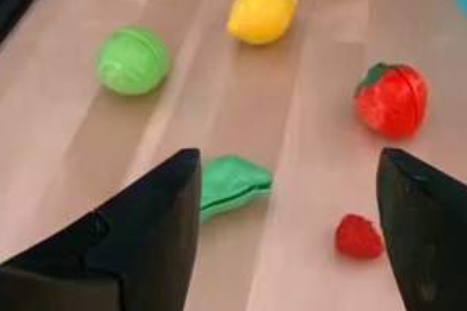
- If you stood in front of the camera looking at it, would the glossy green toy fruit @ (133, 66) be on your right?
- Yes
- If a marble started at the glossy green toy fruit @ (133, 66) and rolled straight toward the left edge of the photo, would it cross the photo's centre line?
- No
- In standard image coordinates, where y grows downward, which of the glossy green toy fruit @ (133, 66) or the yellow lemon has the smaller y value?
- The yellow lemon
